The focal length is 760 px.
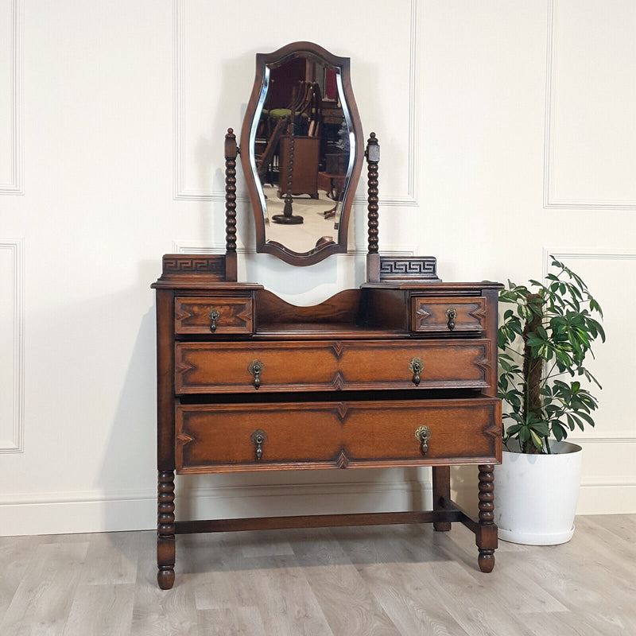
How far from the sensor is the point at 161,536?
86.0 inches

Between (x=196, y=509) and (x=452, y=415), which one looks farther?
(x=196, y=509)

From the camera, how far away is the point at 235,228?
262cm

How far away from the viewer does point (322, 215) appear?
2.68 m

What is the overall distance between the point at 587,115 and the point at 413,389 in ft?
4.60

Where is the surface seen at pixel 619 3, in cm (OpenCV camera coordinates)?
(117, -122, 294)

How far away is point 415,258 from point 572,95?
3.07 ft

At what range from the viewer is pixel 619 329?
9.80 ft

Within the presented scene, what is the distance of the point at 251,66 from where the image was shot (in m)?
2.71

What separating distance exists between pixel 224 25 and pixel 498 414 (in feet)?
5.43

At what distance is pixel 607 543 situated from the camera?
2.59 metres

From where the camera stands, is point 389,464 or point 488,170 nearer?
point 389,464

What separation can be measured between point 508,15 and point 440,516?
1.87m

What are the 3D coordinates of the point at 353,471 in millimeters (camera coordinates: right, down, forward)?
(132, 575, 2832)

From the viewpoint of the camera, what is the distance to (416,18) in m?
2.81

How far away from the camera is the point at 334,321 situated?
8.76 ft

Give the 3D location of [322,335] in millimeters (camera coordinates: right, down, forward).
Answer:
(13, 52, 2188)

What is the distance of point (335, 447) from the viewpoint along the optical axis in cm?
218

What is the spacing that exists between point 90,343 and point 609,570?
1.87m

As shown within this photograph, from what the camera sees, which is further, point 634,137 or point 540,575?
point 634,137

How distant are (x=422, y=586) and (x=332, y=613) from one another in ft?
1.04
